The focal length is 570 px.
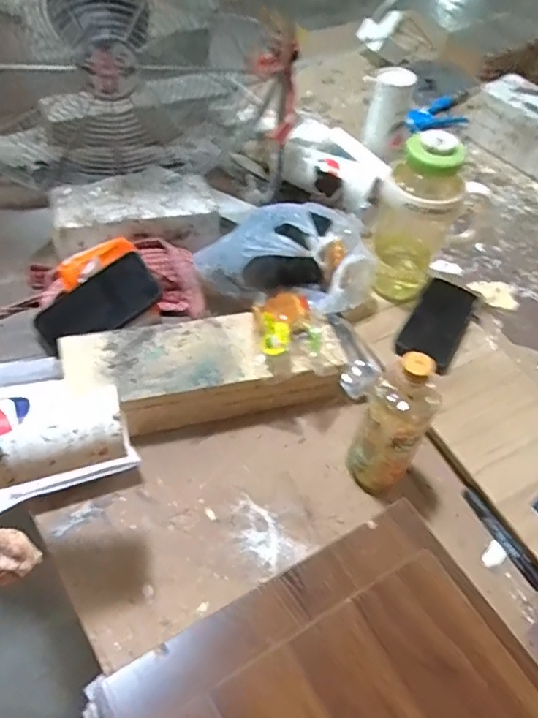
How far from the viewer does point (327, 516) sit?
677 mm

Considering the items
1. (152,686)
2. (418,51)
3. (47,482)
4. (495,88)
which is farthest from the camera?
(418,51)

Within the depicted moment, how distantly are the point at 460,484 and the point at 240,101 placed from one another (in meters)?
0.87

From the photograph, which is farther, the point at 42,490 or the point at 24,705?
the point at 24,705

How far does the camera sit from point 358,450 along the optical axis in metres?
0.67

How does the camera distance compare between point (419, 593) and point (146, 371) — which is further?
point (146, 371)

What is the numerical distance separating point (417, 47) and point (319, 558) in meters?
1.35

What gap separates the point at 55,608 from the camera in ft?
4.45

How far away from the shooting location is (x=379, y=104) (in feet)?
3.47

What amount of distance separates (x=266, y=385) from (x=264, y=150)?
55.0 centimetres

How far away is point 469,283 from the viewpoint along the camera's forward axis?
0.95 meters

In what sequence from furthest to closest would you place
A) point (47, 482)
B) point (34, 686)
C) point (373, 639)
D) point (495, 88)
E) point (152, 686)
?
point (34, 686) > point (495, 88) > point (47, 482) > point (373, 639) > point (152, 686)

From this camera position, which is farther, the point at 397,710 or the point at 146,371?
the point at 146,371

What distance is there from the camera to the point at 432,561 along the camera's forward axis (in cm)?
52.7

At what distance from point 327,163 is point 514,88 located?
1.452ft

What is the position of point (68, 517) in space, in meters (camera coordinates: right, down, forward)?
(-0.217, 0.171, 0.615)

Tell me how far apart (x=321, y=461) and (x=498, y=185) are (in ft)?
2.40

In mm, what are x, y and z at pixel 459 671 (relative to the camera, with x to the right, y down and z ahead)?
(160, 263, 478)

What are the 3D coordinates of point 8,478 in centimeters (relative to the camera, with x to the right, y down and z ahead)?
(-20.2, 9.3, 44.0)

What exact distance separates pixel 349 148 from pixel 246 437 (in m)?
0.63

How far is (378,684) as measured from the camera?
0.46m

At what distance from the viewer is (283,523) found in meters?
0.65

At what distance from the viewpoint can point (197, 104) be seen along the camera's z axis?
3.677 feet
